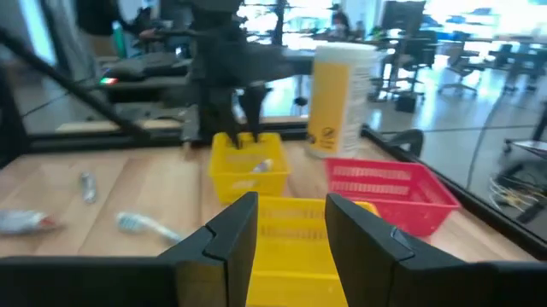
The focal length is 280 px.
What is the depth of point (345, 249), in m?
0.085
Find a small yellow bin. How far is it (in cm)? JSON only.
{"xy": [295, 280], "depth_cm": 21.5}
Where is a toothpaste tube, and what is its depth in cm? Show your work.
Location: (20, 221)
Edge pixels: (29, 211), (29, 232)
Size in pixels = 232 − 211 = 21 px
Actual size ≈ 2.6 cm
Distance from the camera = focal length × actual size / size in pixels = 280 × 2.6 / 21 = 34.7 cm
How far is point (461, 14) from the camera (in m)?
4.095
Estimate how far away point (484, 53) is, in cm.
418.4
